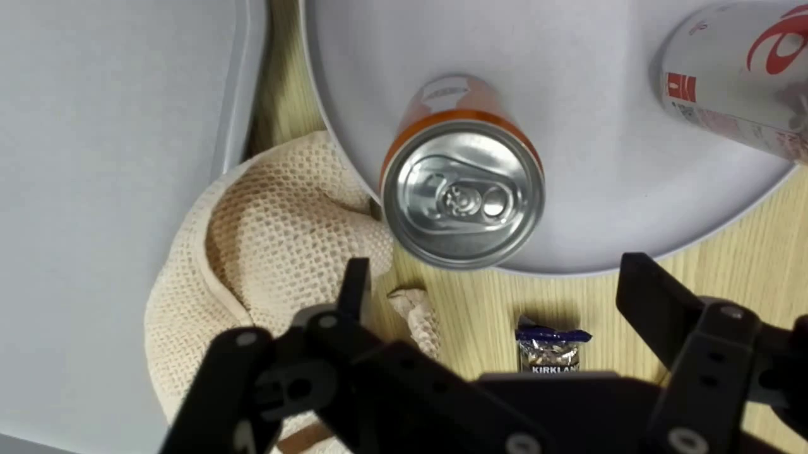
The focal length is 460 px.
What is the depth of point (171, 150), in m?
0.26
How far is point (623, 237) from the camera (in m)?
0.26
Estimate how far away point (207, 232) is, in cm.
22.5
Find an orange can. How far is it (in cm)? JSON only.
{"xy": [464, 195], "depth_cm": 15.3}
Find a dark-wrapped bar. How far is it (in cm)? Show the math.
Location: (548, 354)
Endpoints: (515, 341), (579, 358)
Size in pixels = √((579 − 515)² + (358 − 341)²) = 66 px
True size ≈ 4.0 cm
Distance from the camera = focal length × true size ÷ size in pixels = 460 × 4.0 ÷ 66 = 27.9 cm
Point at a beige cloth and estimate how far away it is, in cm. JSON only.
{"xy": [290, 240], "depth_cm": 23.4}
